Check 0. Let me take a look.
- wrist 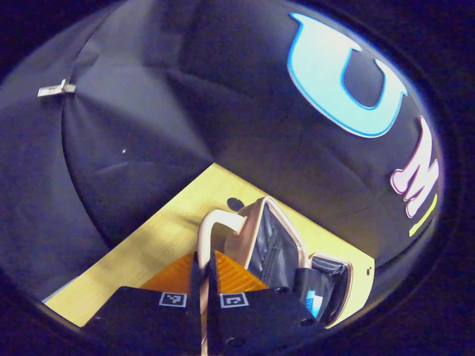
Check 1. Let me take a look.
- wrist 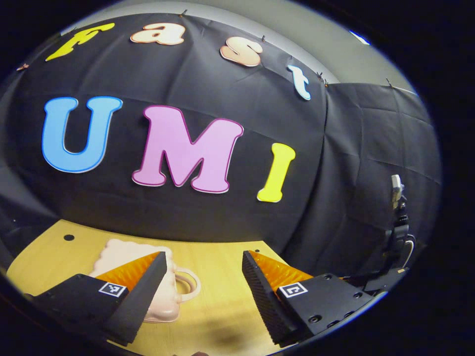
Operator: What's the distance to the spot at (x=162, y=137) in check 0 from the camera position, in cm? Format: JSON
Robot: {"value_cm": 43.2}
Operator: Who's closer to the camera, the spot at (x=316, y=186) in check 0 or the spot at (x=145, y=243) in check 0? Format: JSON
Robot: {"value": "spot at (x=145, y=243) in check 0"}
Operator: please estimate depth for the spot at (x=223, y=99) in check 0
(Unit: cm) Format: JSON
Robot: {"value_cm": 37.8}
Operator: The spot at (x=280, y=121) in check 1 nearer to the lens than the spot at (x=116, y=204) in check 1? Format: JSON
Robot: {"value": false}
